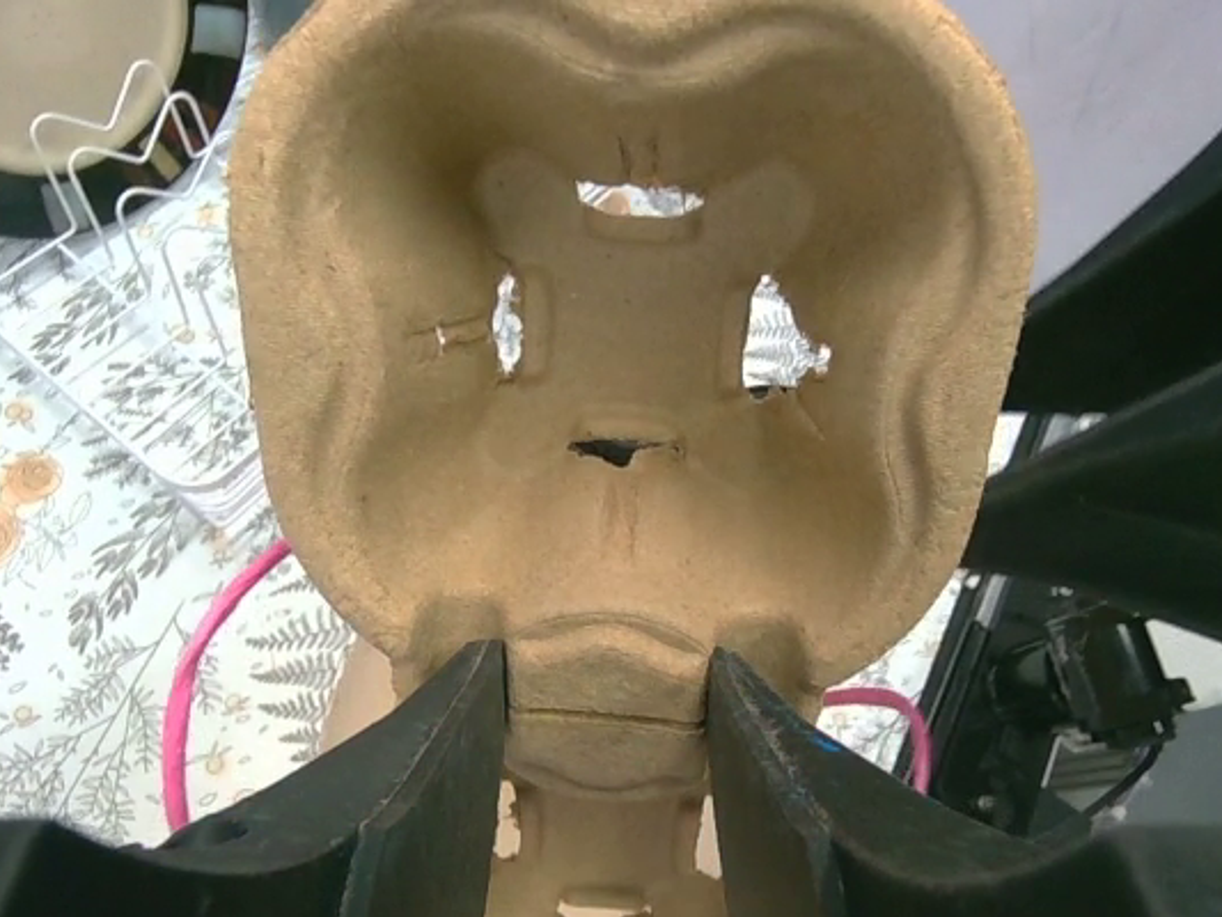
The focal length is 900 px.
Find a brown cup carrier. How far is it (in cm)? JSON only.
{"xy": [601, 505], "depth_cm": 15.5}
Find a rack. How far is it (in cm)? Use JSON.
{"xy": [118, 315], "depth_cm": 53.1}
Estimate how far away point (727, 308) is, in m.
0.156
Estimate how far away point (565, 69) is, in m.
0.112
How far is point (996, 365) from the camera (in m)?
0.119
